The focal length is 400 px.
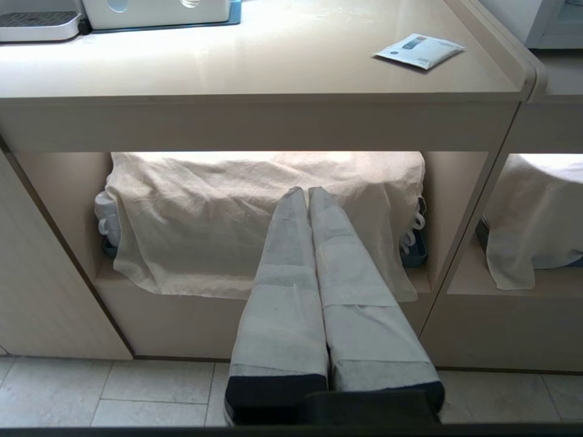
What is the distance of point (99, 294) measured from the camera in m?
0.978

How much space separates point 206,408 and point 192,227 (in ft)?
1.868

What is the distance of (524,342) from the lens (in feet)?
3.491

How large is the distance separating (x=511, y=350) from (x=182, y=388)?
943mm

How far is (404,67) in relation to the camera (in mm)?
627

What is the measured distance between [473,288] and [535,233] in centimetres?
17.9

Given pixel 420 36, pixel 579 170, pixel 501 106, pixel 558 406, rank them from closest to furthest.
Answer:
pixel 501 106 < pixel 420 36 < pixel 579 170 < pixel 558 406

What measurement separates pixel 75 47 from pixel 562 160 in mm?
1010

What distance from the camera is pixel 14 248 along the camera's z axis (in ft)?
2.733

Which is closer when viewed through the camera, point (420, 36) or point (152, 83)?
point (152, 83)

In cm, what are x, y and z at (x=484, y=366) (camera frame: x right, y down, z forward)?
(55.8, 42.9, 116.3)

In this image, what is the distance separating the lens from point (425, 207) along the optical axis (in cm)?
90.9

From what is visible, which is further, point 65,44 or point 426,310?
point 426,310

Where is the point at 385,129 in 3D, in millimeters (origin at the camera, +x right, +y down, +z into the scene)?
(143, -136, 614)

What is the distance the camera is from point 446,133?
621 millimetres

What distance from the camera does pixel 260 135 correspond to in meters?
0.622

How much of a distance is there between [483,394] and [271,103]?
1061 mm

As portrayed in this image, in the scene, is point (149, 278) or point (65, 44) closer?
point (65, 44)

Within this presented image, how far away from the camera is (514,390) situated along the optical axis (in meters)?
1.160

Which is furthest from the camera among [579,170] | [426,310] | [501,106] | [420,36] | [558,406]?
[558,406]

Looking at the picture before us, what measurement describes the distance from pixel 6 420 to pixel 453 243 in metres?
1.307

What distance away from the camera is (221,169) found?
0.932 metres

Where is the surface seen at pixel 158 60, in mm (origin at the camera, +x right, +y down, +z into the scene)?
(-228, -270, 669)
